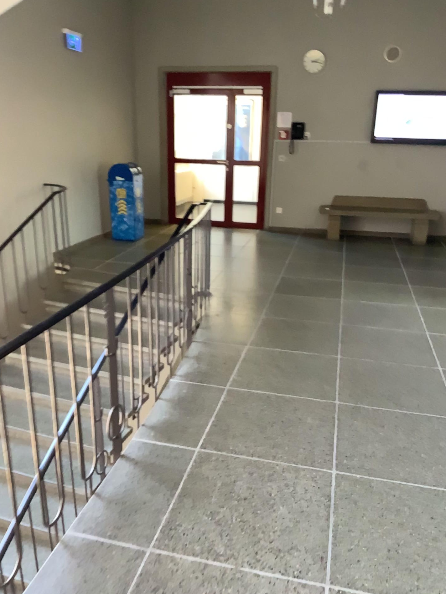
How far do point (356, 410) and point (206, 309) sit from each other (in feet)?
6.58

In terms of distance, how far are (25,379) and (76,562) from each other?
1108 mm

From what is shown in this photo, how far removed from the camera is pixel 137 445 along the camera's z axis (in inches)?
103

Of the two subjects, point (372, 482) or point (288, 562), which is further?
point (372, 482)

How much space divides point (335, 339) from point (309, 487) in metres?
1.81

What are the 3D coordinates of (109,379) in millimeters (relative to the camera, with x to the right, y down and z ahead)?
(-602, 440, 2680)

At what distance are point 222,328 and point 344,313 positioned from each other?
1161 millimetres

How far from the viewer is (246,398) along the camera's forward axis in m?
3.11

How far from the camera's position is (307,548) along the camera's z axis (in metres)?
2.00

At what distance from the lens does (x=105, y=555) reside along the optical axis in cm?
196

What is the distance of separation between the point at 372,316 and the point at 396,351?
756mm

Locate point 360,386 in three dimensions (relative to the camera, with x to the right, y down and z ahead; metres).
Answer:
(0.89, 0.58, 3.26)

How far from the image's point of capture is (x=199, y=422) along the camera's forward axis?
2.85 metres

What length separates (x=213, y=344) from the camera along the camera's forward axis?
3877 millimetres

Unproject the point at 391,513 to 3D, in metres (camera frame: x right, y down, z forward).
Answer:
(0.73, 0.93, 2.19)

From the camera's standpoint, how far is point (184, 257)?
4.02m

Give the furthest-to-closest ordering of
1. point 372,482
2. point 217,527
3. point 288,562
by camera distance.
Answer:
point 372,482 → point 217,527 → point 288,562

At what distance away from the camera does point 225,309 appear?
4.66 meters

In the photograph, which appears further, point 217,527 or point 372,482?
point 372,482

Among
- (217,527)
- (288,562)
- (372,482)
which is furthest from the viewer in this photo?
(372,482)

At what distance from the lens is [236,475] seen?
2409 millimetres

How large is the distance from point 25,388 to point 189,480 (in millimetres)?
1099
